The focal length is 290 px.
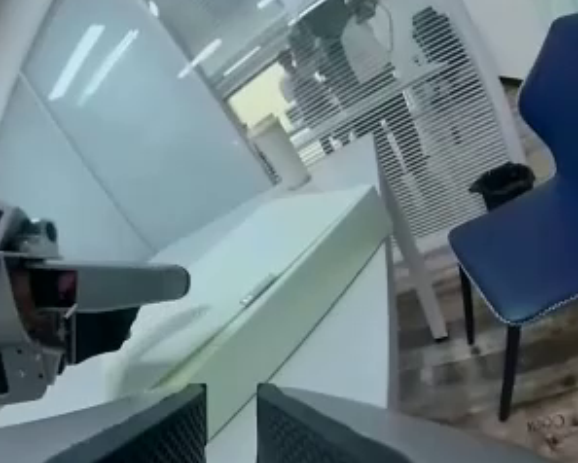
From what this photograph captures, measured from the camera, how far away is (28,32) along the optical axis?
1.25 m

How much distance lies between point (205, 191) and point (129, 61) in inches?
33.10

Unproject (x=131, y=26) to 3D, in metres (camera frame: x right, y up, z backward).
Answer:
(-0.758, 1.077, -1.190)

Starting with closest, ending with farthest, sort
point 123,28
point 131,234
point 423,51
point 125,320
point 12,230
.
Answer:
point 12,230 < point 125,320 < point 423,51 < point 123,28 < point 131,234

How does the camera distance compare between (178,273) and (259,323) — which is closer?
(178,273)

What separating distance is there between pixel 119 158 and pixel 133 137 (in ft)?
0.66

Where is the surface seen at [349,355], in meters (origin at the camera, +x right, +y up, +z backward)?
(0.047, -0.091, -0.211)

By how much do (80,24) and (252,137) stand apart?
1.52 metres

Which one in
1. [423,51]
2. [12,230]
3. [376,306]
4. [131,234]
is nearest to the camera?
[12,230]

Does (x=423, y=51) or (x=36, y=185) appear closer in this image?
(x=423, y=51)

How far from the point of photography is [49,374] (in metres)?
0.14

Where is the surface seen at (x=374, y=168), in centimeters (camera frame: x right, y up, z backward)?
(16.0, 11.6, -54.4)

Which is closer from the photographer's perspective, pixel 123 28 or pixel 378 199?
pixel 378 199

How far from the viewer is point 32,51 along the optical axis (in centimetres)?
131.2

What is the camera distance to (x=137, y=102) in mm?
1406

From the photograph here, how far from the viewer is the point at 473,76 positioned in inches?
42.22

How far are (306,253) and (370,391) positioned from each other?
12.0 cm

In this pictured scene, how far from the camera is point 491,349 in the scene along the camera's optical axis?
862 mm

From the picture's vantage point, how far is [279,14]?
109.3cm

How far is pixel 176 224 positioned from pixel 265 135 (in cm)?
129.8

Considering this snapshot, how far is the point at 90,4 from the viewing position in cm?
114.2

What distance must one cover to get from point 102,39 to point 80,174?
3.143 feet

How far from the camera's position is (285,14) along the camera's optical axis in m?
1.09
